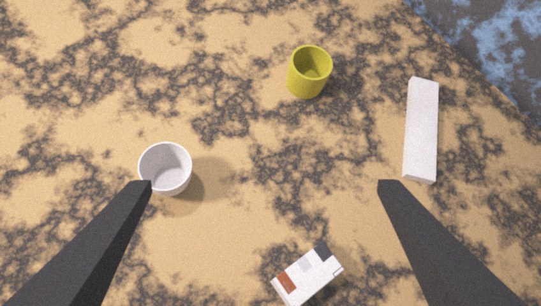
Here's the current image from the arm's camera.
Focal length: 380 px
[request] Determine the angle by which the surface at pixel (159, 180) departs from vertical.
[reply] approximately 90°
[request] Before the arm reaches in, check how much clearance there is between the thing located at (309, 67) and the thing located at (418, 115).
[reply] approximately 3.9 inches
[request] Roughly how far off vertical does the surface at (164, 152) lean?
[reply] approximately 9°
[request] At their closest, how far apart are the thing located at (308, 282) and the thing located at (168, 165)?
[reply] approximately 4.4 inches
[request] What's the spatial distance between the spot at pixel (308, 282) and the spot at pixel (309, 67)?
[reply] approximately 9.3 inches
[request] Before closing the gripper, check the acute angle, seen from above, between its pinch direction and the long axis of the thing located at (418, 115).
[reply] approximately 77°
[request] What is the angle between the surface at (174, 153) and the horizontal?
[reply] approximately 80°
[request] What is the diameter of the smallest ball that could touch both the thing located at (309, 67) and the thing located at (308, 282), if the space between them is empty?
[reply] approximately 6.3 inches
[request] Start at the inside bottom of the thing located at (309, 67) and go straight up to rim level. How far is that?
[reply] approximately 1.4 inches
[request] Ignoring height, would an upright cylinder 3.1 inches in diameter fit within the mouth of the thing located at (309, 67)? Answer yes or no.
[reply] no
